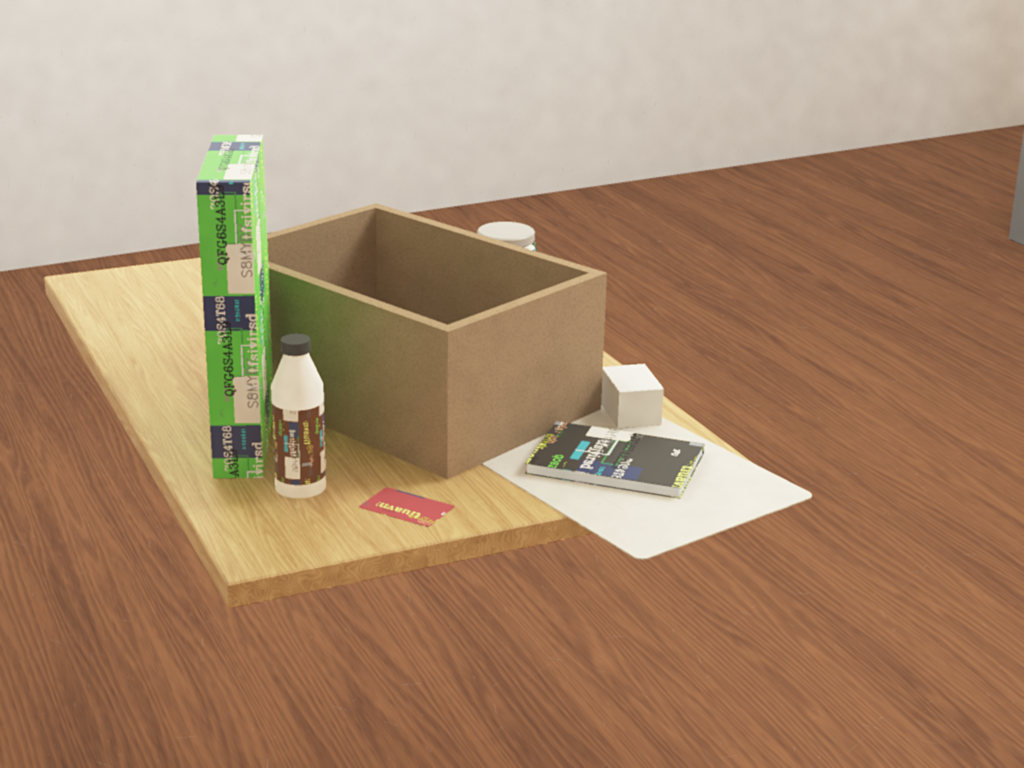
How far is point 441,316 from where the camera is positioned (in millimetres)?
2103

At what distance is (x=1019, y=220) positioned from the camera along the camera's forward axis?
4.938 meters

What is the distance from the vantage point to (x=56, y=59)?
4.449 meters

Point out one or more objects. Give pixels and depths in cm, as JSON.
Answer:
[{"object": "bottle", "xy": [298, 421], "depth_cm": 172.5}, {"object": "book", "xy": [616, 459], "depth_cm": 182.5}]

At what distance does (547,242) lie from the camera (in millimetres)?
4892

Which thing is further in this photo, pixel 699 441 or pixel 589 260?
pixel 589 260

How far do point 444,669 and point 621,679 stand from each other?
29.5 cm

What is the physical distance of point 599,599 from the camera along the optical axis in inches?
118.83

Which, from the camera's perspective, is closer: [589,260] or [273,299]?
[273,299]

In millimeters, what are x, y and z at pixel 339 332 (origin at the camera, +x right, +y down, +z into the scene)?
(-191, -57, 1856)

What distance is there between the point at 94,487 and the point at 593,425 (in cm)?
173.7

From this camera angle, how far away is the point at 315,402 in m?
1.727

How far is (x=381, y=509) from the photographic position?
1.738 meters

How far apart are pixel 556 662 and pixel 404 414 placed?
43.73 inches

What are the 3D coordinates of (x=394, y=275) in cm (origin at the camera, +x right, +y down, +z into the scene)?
(-15.0, -13.8, 214.1)

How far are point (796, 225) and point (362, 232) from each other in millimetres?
3156

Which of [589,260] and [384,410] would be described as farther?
[589,260]

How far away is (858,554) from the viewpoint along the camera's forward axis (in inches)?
125.59
